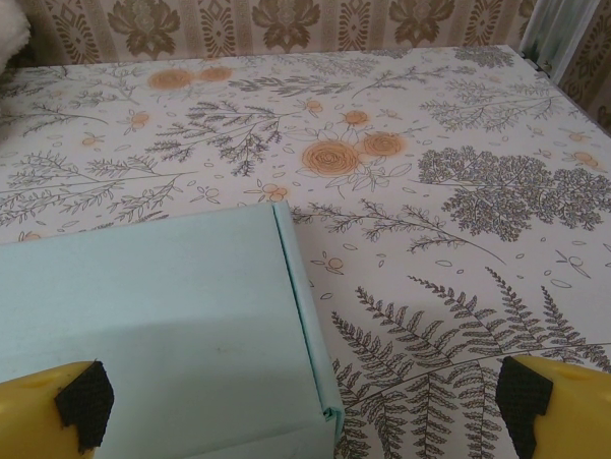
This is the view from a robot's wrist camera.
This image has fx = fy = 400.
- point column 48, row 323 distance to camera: 0.143 meters.
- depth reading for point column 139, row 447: 0.116 meters.
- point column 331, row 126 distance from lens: 0.307 meters.
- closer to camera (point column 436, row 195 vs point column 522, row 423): Point column 522, row 423.
